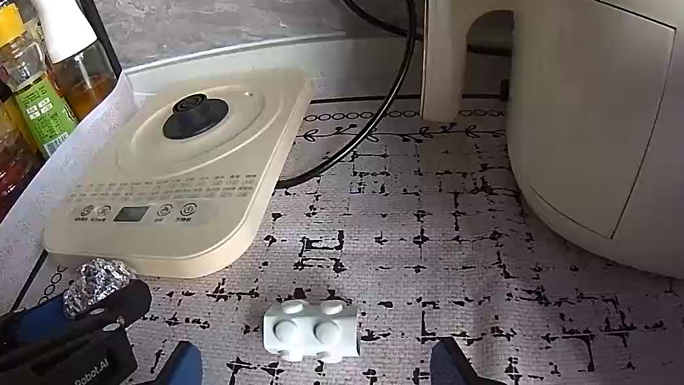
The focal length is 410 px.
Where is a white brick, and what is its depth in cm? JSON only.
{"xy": [312, 331], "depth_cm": 17.1}
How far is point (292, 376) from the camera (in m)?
0.180
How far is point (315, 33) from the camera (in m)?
0.335
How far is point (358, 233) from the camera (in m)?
0.233
